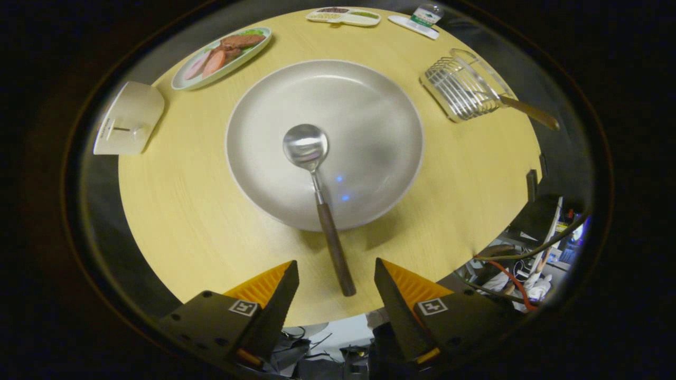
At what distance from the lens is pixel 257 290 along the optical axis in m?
0.089

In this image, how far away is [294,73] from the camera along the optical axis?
0.147m

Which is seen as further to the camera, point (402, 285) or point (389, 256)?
point (389, 256)

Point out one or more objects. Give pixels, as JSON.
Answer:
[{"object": "white stand", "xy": [404, 24]}, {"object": "brown-handled utensil", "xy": [528, 112]}]

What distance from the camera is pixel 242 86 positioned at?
163mm

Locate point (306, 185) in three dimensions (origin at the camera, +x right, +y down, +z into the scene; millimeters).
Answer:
(-38, -14, 180)

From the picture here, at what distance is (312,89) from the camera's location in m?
0.166

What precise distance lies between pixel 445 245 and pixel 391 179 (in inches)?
5.57

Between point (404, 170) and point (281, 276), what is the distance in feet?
0.535

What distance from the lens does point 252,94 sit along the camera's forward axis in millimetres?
141

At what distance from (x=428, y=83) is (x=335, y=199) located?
0.225 meters

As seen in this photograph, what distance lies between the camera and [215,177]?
0.571ft

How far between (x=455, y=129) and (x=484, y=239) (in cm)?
21.6

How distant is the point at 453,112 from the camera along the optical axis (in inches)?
6.59

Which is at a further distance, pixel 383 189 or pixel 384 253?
pixel 384 253

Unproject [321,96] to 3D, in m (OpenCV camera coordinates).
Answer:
(-0.024, -0.134, 0.170)

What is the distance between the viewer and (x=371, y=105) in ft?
0.576

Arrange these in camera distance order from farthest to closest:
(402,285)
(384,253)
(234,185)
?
(384,253) → (234,185) → (402,285)
